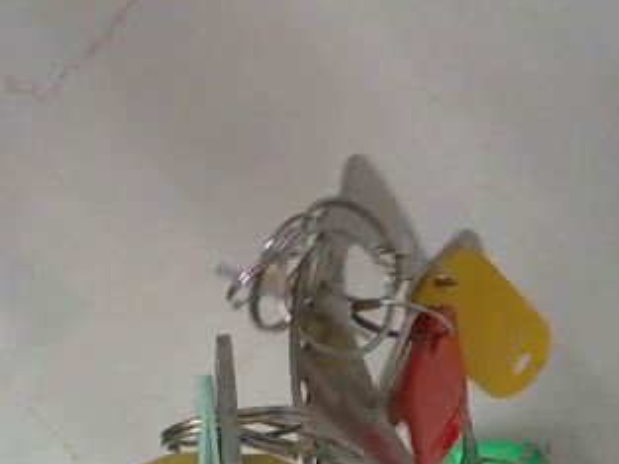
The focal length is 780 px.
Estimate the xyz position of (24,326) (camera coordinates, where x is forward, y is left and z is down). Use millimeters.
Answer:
(397, 150, 50)

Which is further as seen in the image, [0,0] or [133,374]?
[0,0]

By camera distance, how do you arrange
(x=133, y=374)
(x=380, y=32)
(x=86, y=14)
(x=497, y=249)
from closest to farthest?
(x=497, y=249)
(x=133, y=374)
(x=380, y=32)
(x=86, y=14)

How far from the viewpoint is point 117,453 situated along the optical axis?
360 mm

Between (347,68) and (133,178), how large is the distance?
12.6cm

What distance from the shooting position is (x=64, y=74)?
17.58 inches

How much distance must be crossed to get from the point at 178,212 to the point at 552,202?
177mm

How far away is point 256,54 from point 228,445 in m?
0.355

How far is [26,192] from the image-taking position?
0.425 meters

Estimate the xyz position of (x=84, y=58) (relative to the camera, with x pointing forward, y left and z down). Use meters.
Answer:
(0.447, 0.134, -0.103)

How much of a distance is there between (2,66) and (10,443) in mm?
230

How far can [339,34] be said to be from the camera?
40.5cm

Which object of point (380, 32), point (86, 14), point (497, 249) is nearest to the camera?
point (497, 249)

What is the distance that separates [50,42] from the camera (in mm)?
458

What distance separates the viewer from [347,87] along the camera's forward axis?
1.292 ft

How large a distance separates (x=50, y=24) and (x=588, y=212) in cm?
32.4

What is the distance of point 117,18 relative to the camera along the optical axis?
450 millimetres

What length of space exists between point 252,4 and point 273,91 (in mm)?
58

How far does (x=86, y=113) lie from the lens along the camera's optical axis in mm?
433

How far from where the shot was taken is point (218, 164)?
398mm

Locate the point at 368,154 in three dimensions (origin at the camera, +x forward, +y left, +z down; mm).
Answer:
(378, -28, -37)

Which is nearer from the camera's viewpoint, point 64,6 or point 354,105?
point 354,105

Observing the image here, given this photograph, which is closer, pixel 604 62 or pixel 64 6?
pixel 604 62
